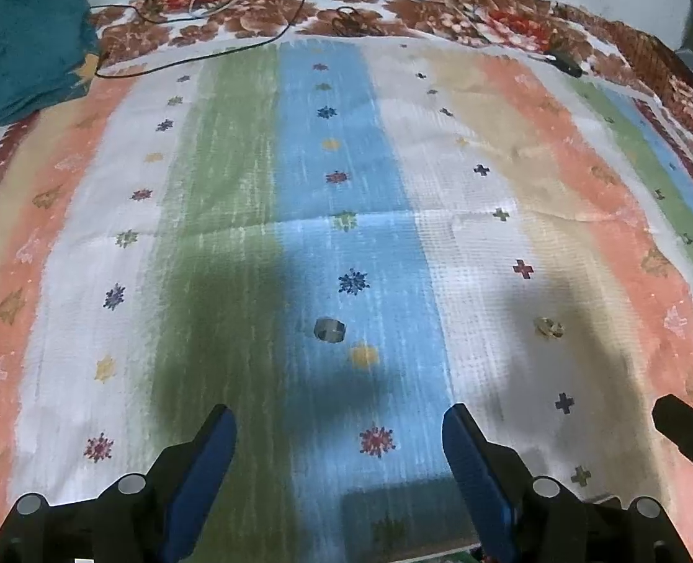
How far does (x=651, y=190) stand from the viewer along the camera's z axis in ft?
1.31

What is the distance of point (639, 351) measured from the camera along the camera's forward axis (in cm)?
26.0

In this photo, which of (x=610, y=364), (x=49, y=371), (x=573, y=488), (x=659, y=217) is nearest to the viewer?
(x=573, y=488)

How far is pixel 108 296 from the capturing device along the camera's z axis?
0.842 ft

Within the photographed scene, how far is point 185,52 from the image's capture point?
50.0 centimetres

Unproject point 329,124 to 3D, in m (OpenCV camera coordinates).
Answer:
(-0.018, -0.169, 0.387)

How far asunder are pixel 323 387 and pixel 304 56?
0.47m

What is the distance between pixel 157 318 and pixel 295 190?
161 millimetres

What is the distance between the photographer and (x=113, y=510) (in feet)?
0.20

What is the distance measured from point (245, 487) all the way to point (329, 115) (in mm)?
370

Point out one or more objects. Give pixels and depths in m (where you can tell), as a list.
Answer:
- silver ring (329, 330)
- floral bedspread (456, 13): 0.609 m
- gold ring (549, 327)
- striped cloth (239, 206): 0.317 m
- teal garment (10, 63)

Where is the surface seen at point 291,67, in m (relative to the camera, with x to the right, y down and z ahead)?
(-0.073, -0.295, 0.462)

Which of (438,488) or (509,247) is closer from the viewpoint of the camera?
(438,488)

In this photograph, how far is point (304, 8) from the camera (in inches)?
23.08

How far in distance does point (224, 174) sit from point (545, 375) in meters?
0.32

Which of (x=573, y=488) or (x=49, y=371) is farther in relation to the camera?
(x=49, y=371)

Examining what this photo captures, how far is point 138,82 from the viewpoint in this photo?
0.45 metres

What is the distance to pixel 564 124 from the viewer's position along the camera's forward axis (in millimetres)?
445
